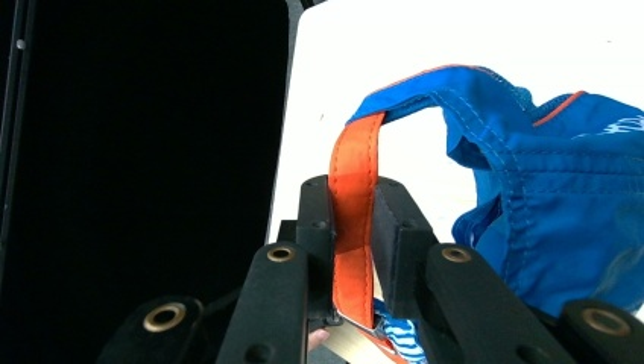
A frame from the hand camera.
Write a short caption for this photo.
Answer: Gripper at a blue fabric item's strap
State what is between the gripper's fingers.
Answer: An orange strap attached to a blue fabric item is between the fingers.
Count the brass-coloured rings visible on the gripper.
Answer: Four rings
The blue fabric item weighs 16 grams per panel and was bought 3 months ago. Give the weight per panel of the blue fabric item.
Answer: The blue fabric item weighs 16 grams per panel.
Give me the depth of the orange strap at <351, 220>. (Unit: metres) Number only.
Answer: 0.109
